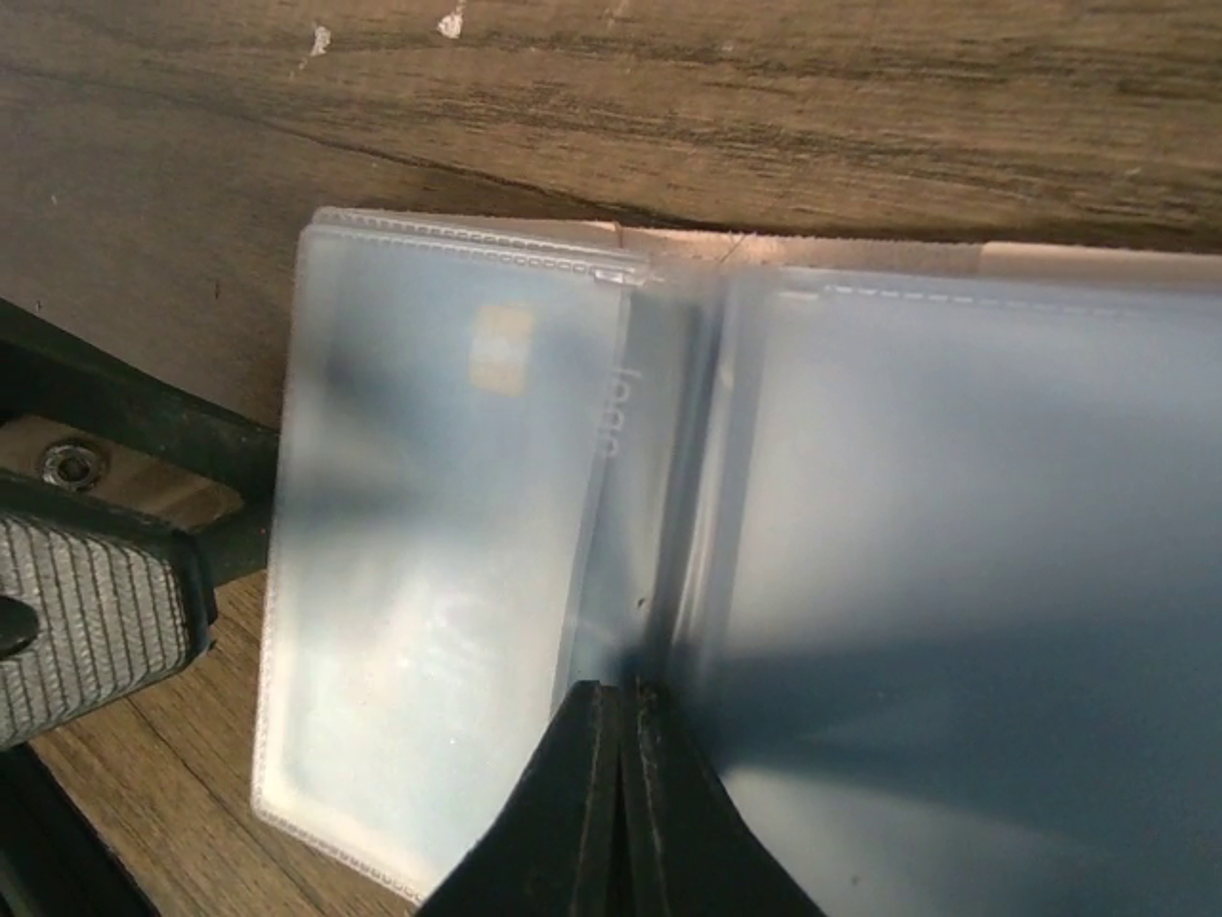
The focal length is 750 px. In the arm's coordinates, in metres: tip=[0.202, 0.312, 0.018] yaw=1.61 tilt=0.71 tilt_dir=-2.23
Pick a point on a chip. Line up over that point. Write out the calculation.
Chip: at (503, 350)
Going straight down, the gripper lands at: (630, 721)
Gap right in the picture ≈ -0.017 m
Gap up in the picture ≈ 0.049 m
Picture right, in the arm's axes = (cos(yaw), sin(yaw)) = (cos(1.61), sin(1.61)) = (-0.039, 0.999)
Picture up, in the arm's axes = (-sin(yaw), cos(yaw)) = (-0.999, -0.039)
Move = gap right × picture right + gap up × picture up = -0.017 × (-0.039, 0.999) + 0.049 × (-0.999, -0.039) = (-0.048, -0.019) m
Target = tip + move = (0.202, 0.312) + (-0.048, -0.019) = (0.154, 0.293) m
Length of the move = √((-0.048)² + (-0.019)²) = 0.052 m
Lined up before the move (within 0.02 m)? 0.052 ≥ 0.02, so no
